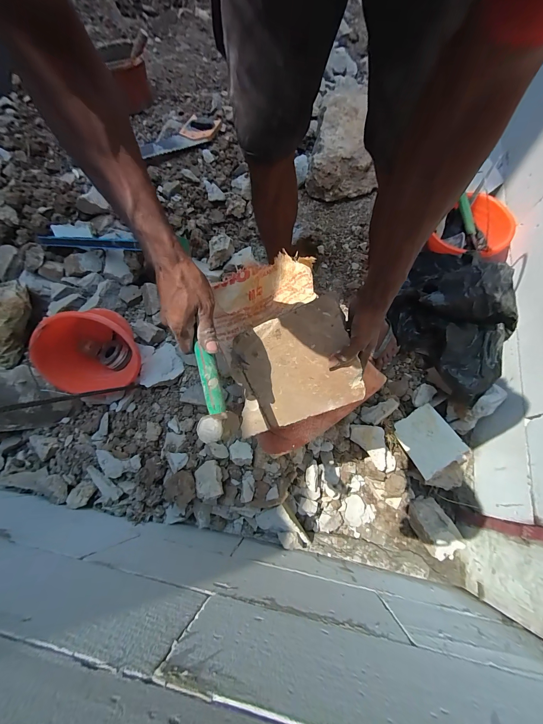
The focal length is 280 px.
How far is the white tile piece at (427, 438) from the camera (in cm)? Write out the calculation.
Edge pixels: (413, 411), (449, 465)
Actual size ≈ 18.4 cm
Size in pixels = sqrt((449 - 413)^2 + (465 - 411)^2) = 65 px
Depth = focal length * actual size / size in pixels = 280 * 18.4 / 65 = 79.3 cm
